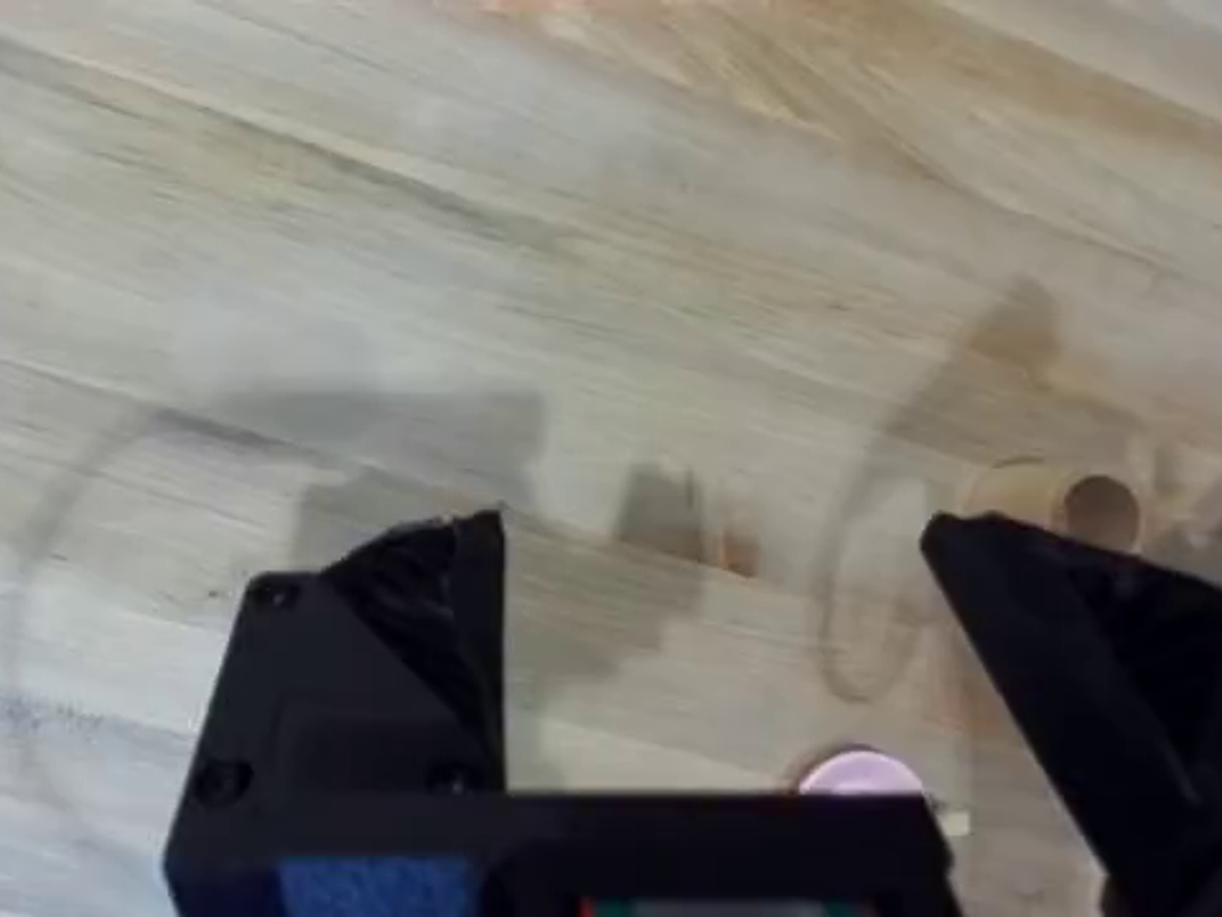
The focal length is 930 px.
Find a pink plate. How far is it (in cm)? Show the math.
Location: (851, 770)
Opposite edges: (805, 773), (915, 773)
Size in the image = 915 − 805 = 110 px
True size ≈ 5.7 cm
Distance = focal length × true size / size in the image = 930 × 5.7 / 110 = 48.2 cm
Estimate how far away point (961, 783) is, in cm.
48.2
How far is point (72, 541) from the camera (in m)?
0.415
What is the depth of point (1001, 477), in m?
0.475
